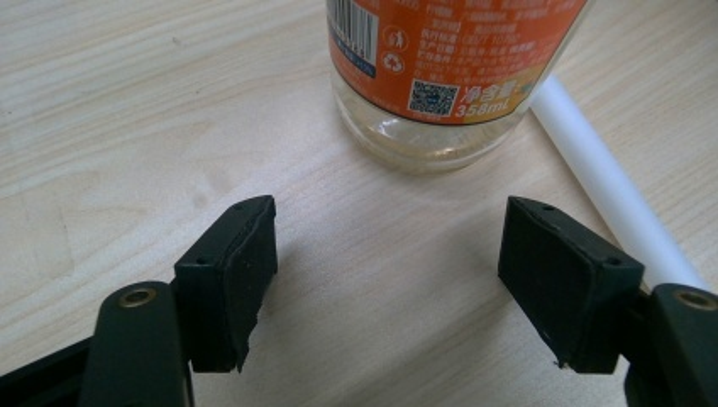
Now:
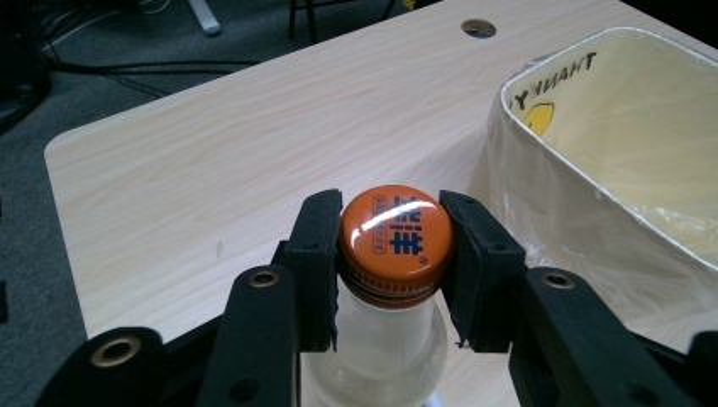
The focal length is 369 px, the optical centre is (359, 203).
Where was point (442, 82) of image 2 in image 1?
out of view
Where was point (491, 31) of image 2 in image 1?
out of view
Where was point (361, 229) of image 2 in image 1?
moved
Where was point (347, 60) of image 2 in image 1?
out of view
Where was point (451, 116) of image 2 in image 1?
out of view
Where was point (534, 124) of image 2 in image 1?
out of view
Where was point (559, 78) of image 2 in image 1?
out of view
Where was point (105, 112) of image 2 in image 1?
out of view
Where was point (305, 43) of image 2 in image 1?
out of view
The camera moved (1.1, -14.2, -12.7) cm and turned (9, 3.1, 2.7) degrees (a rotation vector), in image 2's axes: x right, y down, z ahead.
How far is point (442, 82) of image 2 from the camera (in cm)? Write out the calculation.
Same point in image 1: out of view, so can't triangulate
Estimated depth ≈ 45.4 cm
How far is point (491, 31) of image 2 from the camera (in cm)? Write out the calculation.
Same point in image 1: out of view, so can't triangulate
Estimated depth ≈ 52.0 cm
